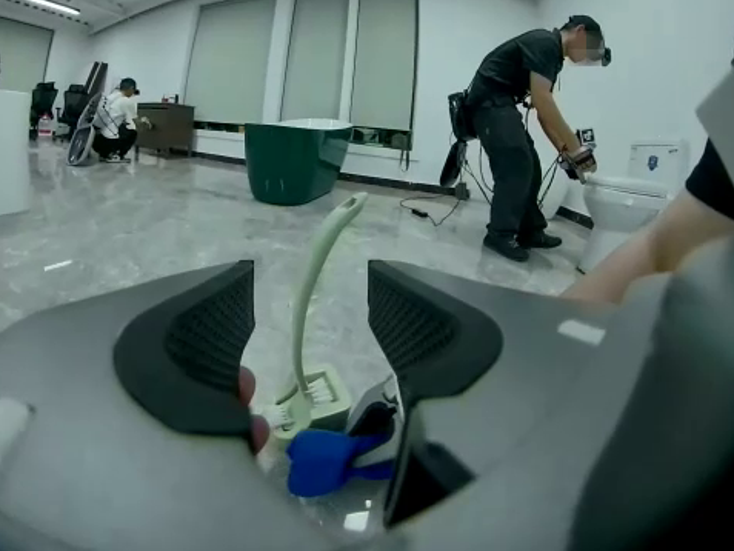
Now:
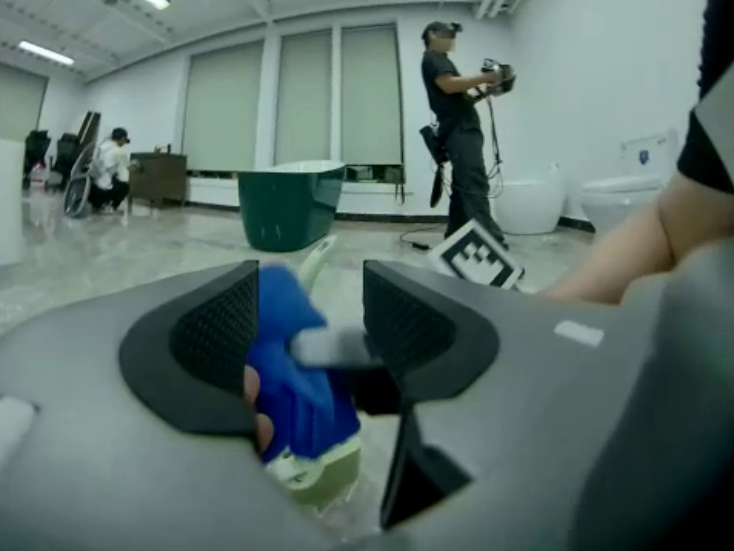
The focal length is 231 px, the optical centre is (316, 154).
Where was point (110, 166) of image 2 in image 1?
[115, 116]
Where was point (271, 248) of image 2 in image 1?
[275, 201]
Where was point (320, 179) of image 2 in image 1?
[327, 137]
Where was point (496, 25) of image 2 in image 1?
[522, 0]
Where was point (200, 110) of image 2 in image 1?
[209, 61]
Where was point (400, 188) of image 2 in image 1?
[406, 155]
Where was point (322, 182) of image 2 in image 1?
[329, 141]
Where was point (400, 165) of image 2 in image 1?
[409, 131]
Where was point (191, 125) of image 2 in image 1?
[198, 76]
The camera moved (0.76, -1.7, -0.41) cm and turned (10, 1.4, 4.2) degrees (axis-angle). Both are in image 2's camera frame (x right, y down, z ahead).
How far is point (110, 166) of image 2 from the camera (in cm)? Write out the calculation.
Same point in image 1: (115, 116)
Lens distortion: too large to triangulate
Depth by eye: about 198.1 cm
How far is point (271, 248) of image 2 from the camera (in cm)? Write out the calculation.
Same point in image 1: (275, 201)
Lens distortion: small
With the camera's turn undone = (275, 201) rotated by (-10, -1.4, -4.2) degrees = (272, 249)
Disparity in x = 272 - 271 = 1 px, too small to triangulate
Depth by eye: about 136.3 cm
